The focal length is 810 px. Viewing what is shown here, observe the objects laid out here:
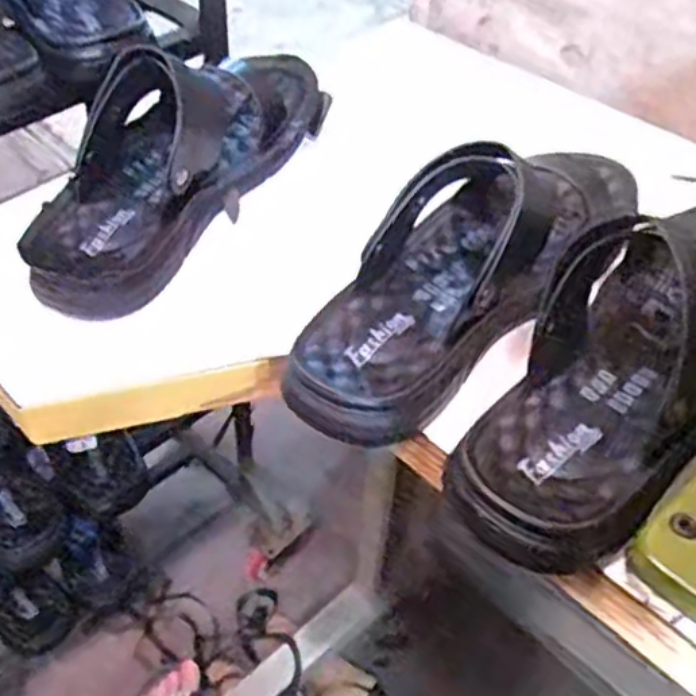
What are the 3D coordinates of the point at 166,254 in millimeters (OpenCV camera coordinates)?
(-125, -65, 550)

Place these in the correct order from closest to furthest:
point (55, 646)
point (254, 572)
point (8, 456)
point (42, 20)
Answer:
point (42, 20) < point (8, 456) < point (55, 646) < point (254, 572)

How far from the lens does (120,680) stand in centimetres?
114.7

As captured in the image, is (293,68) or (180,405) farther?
(293,68)

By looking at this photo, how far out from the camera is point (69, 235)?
0.567 metres

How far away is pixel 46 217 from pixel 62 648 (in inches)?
29.43

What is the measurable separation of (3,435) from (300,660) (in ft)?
1.551

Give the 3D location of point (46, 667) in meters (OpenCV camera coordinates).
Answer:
(-0.405, 0.428, 1.074)

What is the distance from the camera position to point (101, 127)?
566 millimetres

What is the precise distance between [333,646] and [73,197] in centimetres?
72.8

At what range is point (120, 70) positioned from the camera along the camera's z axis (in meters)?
0.554

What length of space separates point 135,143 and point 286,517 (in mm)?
703

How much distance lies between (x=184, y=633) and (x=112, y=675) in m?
0.113

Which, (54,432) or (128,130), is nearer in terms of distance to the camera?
(54,432)

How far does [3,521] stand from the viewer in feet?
3.147

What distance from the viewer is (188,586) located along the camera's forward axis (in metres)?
1.174

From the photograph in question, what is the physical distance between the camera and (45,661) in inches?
42.15

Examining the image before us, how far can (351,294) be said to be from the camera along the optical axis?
502mm

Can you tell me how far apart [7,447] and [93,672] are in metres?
0.393

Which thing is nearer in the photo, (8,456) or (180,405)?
(180,405)

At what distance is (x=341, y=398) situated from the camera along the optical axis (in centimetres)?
45.7

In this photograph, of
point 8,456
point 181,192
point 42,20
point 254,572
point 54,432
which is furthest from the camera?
point 254,572

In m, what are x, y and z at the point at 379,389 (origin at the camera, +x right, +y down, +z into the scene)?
(0.017, 0.023, 0.462)
